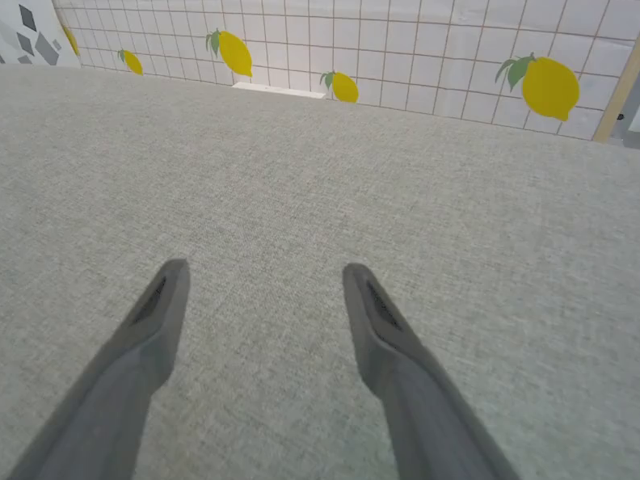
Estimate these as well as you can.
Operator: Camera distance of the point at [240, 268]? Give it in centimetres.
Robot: Roughly 14.5 centimetres from the viewpoint.
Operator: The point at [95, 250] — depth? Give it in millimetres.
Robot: Maybe 151 millimetres.
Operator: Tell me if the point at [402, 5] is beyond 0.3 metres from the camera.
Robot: Yes.
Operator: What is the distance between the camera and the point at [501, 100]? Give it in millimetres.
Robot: It's about 700 millimetres away.
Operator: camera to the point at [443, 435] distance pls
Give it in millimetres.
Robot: 66 millimetres from the camera.
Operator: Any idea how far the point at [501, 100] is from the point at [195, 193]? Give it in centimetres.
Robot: Just about 65.9 centimetres.
